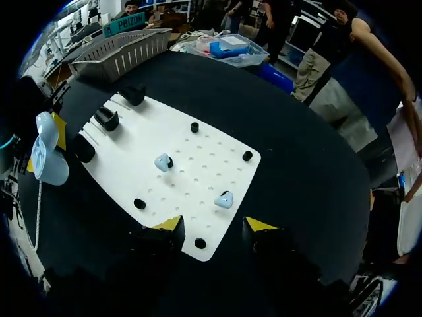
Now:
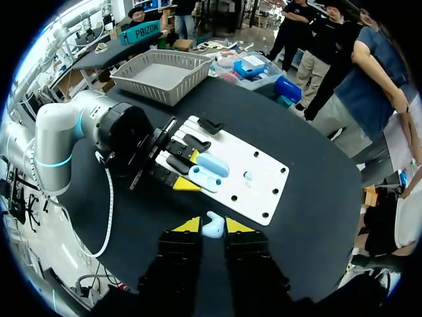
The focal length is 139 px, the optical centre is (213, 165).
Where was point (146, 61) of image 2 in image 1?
[111, 45]
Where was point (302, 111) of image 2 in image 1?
hidden
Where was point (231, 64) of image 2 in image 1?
[209, 47]
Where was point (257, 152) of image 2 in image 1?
[196, 124]
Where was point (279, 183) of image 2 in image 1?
[236, 181]
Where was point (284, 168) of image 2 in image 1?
[249, 152]
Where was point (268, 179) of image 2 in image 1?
[212, 171]
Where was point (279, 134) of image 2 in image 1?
[248, 105]
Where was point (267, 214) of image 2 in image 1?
[202, 241]
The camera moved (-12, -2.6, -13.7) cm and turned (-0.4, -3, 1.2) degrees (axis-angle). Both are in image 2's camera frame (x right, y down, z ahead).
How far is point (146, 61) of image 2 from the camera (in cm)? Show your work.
Same point in image 1: (111, 45)
Lens distortion: too large to triangulate
Estimated depth ≈ 45.2 cm
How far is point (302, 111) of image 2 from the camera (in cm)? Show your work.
Same point in image 1: hidden, so can't triangulate
Estimated depth ≈ 153.1 cm
